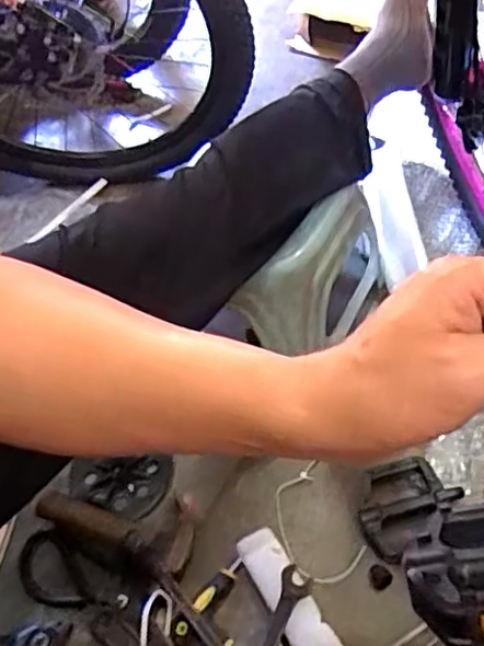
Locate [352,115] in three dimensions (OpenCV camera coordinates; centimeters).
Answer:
(13.7, -25.8, 80.9)

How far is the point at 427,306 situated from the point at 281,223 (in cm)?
41.8

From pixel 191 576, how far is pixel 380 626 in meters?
0.203

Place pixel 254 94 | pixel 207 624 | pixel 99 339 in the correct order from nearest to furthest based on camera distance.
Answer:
pixel 99 339
pixel 207 624
pixel 254 94

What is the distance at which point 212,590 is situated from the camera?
2.512 ft

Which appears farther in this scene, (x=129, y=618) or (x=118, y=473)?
(x=118, y=473)

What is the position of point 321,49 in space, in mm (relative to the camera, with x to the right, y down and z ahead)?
(165, -567, 1339)

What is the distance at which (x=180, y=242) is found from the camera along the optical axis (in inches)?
26.03

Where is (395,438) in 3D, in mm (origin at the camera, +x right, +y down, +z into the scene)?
(65, 47, 289)

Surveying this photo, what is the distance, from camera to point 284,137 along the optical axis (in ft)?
2.479

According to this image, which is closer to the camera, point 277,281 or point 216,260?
point 216,260

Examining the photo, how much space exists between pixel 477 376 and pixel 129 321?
0.179 metres

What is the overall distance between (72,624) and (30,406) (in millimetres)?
505

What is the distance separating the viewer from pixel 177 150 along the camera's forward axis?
1.061m

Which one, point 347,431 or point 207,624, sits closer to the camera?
point 347,431

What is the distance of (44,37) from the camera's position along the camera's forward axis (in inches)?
33.47

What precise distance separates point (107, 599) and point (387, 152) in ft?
2.396

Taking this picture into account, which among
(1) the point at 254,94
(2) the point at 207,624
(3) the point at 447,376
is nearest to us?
(3) the point at 447,376

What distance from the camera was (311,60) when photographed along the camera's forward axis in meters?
1.312

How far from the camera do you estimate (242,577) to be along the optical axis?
78.4 centimetres

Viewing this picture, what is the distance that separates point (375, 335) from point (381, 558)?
1.785ft

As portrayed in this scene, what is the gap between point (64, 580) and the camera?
2.634 feet

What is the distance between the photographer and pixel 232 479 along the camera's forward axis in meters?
0.867
